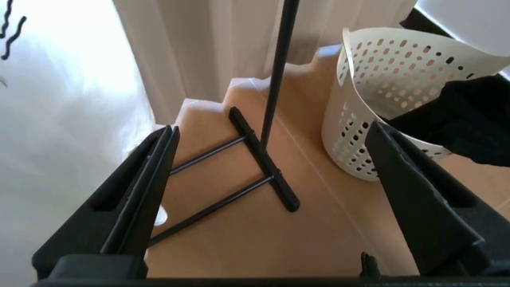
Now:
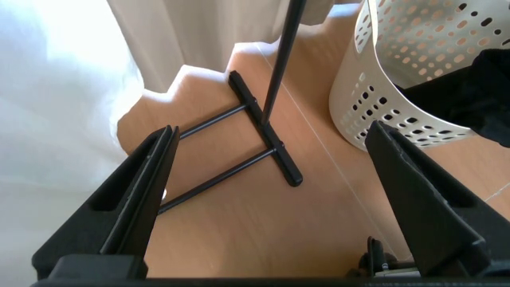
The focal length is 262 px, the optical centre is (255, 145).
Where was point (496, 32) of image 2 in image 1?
[459, 68]
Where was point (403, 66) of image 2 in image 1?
[387, 100]
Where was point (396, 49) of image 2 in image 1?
[378, 85]
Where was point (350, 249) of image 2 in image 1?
[349, 273]
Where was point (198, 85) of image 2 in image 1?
[200, 119]
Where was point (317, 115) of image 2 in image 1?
[311, 145]
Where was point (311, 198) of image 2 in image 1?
[308, 223]
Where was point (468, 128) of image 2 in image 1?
[442, 146]
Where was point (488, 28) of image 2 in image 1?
[452, 65]
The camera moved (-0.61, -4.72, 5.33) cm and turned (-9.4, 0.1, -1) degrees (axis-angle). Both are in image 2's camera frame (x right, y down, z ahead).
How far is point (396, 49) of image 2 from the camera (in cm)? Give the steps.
Match in image 1: (378, 85)
Lens distortion: small
With the camera's turn undone = (378, 85) rotated by (9.4, -0.1, 1) degrees = (385, 40)
Parallax in x = 385 - 396 = -11 px
Pixels from centre = 385 - 255 = 130 px
Depth = (focal length · move right - pixels from centre · move ahead) / parallax = (262 · (-0.61) - 130 · 5.33) / (-11) = (-159.82 - 692.9) / (-11) = -852.72 / (-11) = 77.5 cm
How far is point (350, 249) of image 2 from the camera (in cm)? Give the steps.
Match in image 1: (349, 273)
Lens distortion: small
With the camera's turn undone = (349, 273) rotated by (9.4, -0.1, 1) degrees = (341, 225)
Parallax in y = 225 - 249 = -24 px
Pixels from centre = 225 - 145 = 80 px
Depth = (focal length · move down - pixels from centre · move ahead) / parallax = (262 · (-4.72) - 80 · 5.33) / (-24) = (-1236.64 - 426.4) / (-24) = -1663.04 / (-24) = 69.3 cm
